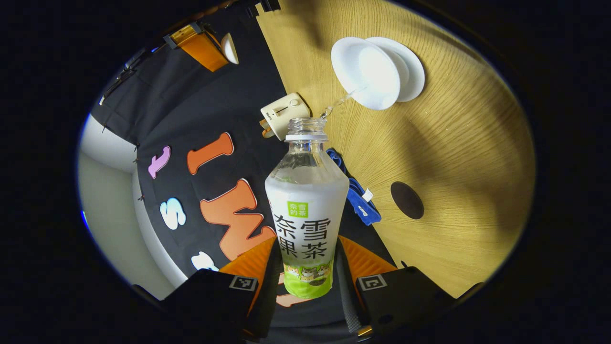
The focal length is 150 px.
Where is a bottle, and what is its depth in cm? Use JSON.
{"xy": [306, 182], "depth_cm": 8.4}
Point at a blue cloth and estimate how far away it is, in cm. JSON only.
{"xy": [365, 210], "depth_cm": 52.1}
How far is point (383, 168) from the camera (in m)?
0.279
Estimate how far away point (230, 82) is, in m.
0.551
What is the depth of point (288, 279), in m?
0.111
